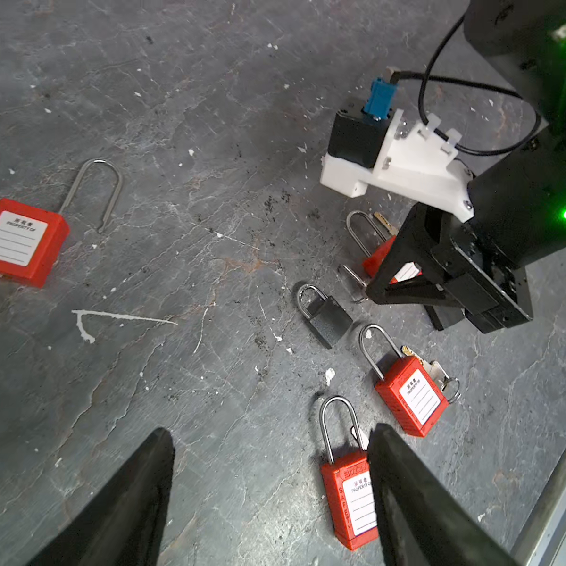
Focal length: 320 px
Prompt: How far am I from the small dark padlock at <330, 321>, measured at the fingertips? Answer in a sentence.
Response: The distance separating the small dark padlock at <330, 321> from the fingertips is 6.9 inches.

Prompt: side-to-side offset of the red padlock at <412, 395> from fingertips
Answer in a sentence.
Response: The arm's lateral step to align the jaws with the red padlock at <412, 395> is 4.5 inches right.

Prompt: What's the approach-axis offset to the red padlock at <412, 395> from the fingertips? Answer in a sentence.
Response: Along the tool axis, the red padlock at <412, 395> sits beyond the tool tip by 4.7 inches.

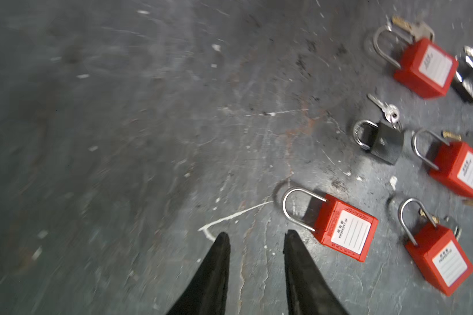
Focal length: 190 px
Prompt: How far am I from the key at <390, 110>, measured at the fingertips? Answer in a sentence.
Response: The distance separating the key at <390, 110> from the fingertips is 7.5 inches.

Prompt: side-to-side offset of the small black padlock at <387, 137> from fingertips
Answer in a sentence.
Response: The arm's lateral step to align the jaws with the small black padlock at <387, 137> is 5.1 inches right.

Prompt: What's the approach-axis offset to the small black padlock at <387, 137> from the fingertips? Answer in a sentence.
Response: Along the tool axis, the small black padlock at <387, 137> sits beyond the tool tip by 4.1 inches.

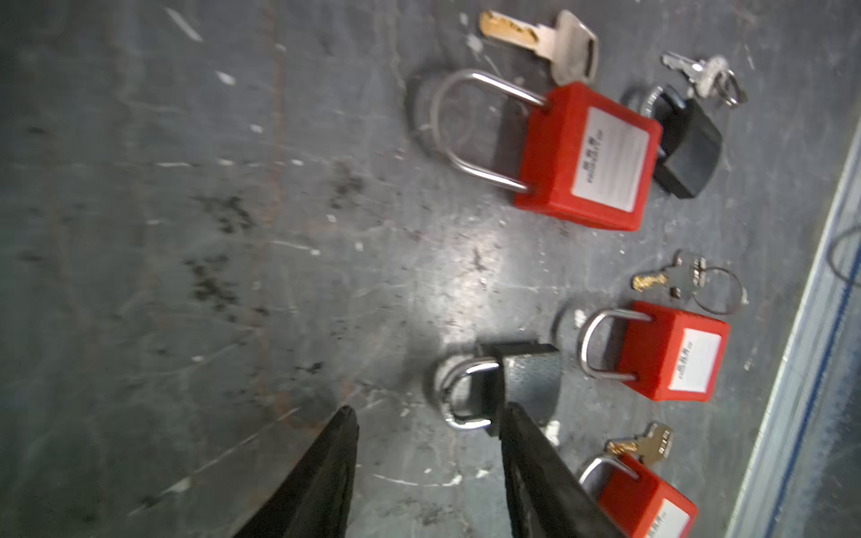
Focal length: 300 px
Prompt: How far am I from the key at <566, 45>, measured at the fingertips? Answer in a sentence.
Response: The distance separating the key at <566, 45> from the fingertips is 5.4 inches.

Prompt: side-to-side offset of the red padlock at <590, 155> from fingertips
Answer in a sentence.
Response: The arm's lateral step to align the jaws with the red padlock at <590, 155> is 2.2 inches right.

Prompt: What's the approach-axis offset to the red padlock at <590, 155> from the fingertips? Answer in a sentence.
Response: Along the tool axis, the red padlock at <590, 155> sits beyond the tool tip by 1.7 inches.

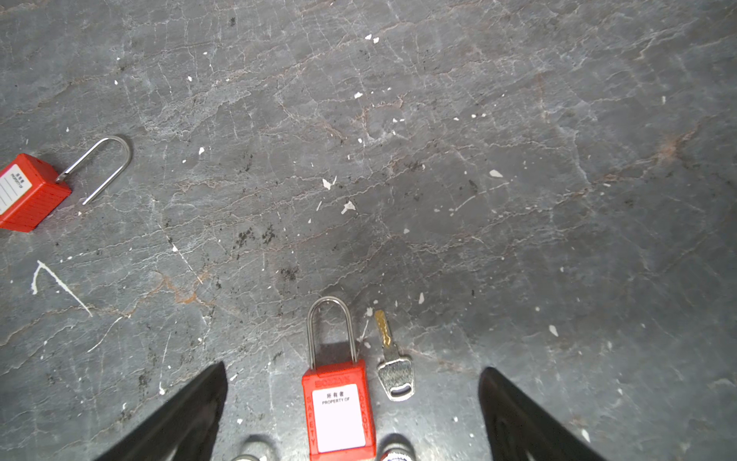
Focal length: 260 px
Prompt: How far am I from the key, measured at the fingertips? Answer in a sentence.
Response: The distance separating the key from the fingertips is 3.6 inches.

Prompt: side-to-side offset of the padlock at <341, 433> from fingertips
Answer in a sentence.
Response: The arm's lateral step to align the jaws with the padlock at <341, 433> is 0.2 inches left.

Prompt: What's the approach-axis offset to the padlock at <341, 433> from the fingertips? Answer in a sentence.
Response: Along the tool axis, the padlock at <341, 433> sits beyond the tool tip by 0.9 inches.

